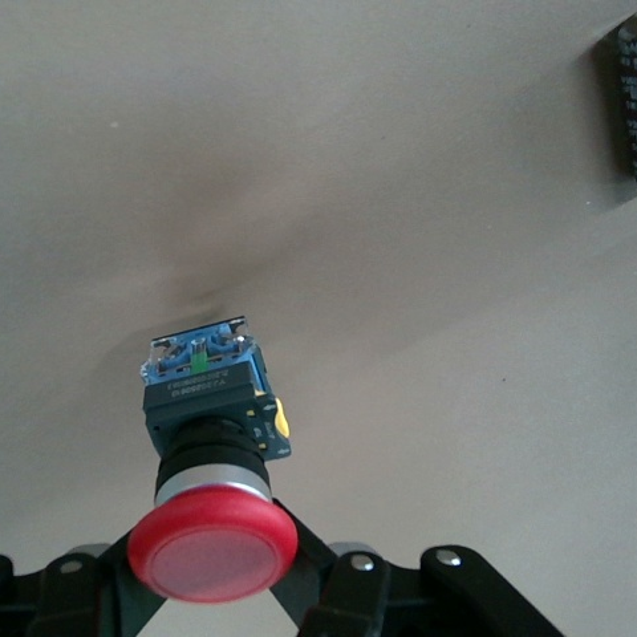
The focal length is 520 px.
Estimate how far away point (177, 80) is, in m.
0.148
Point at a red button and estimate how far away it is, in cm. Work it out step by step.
Pixel: (216, 544)
Opposite edges: (128, 544), (296, 544)
Apparent size = 296 - 128 = 168 px
True size ≈ 3.7 cm
Depth = focal length · true size / apparent size = 520 · 3.7 / 168 = 11.5 cm
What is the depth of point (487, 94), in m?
0.164
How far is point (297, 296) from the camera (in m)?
0.191
